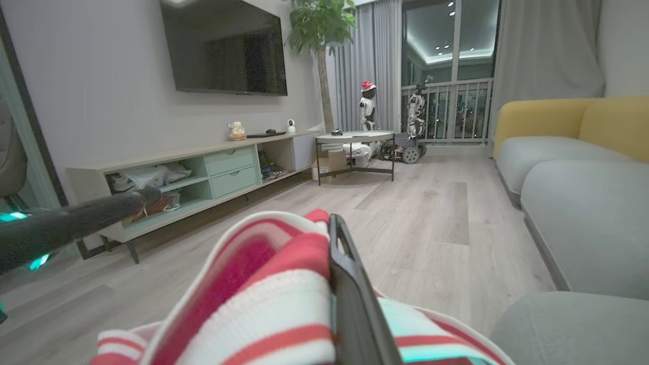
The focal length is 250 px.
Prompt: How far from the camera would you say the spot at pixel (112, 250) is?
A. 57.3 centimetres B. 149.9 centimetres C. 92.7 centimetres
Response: B

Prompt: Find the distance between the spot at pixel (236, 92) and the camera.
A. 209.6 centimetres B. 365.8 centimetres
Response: A

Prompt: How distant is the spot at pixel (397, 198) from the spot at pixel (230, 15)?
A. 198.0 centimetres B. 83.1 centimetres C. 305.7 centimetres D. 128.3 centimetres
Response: A

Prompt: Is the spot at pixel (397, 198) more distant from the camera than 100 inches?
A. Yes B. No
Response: B

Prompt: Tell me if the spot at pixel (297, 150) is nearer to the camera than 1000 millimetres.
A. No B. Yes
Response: A

